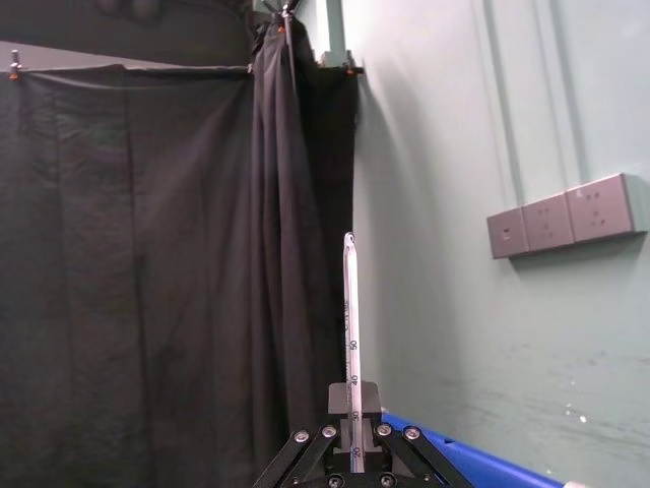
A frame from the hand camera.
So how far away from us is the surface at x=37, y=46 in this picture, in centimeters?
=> The surface at x=37, y=46 sits about 259.7 centimeters away.
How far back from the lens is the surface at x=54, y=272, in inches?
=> Roughly 42.8 inches.
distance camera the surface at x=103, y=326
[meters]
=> Looks like 1.092 meters.
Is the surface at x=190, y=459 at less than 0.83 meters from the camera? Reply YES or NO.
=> NO.
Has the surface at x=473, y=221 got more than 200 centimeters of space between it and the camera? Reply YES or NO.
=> NO.
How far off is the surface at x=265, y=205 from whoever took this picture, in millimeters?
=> Around 1050 millimeters.
